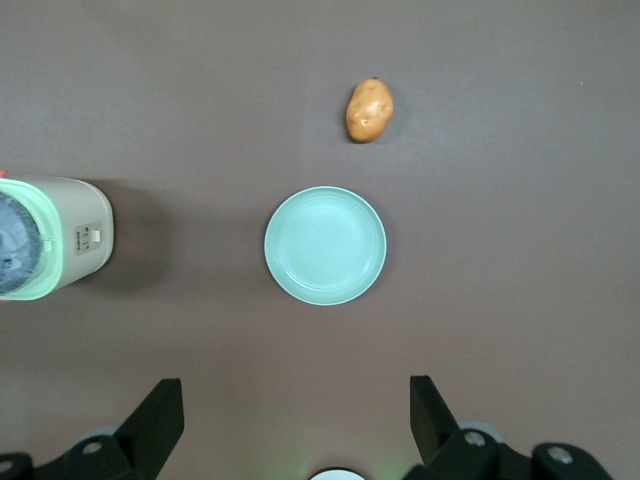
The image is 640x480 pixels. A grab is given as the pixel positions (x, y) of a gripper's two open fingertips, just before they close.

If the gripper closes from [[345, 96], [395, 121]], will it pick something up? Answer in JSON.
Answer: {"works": true}

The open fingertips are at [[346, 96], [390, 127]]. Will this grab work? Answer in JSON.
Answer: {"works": true}

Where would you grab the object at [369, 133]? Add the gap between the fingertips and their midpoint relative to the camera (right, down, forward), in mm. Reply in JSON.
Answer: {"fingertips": [[343, 100], [395, 123]], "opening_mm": 86, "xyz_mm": [69, -197, 588]}

